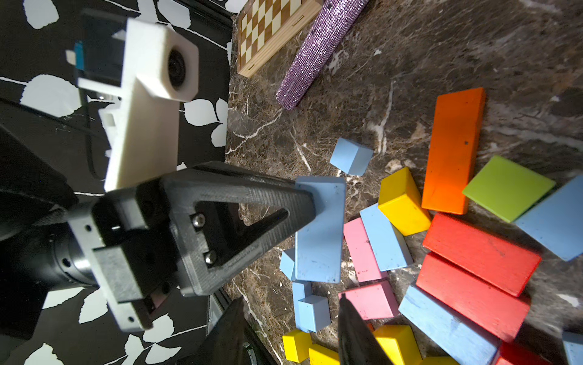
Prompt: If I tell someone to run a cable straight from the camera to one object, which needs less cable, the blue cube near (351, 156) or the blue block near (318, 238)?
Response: The blue block.

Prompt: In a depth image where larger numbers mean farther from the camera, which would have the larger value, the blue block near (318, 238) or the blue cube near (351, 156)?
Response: The blue cube.

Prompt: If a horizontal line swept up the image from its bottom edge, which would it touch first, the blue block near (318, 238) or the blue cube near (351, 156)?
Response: The blue block.

